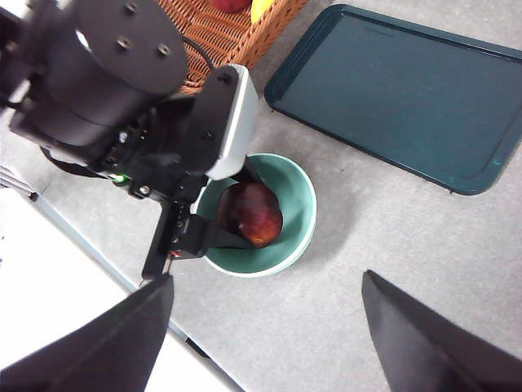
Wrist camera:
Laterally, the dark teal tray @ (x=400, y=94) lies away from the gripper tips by 141 mm right.
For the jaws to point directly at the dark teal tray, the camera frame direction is up.
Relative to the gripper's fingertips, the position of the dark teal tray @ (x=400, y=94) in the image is higher.
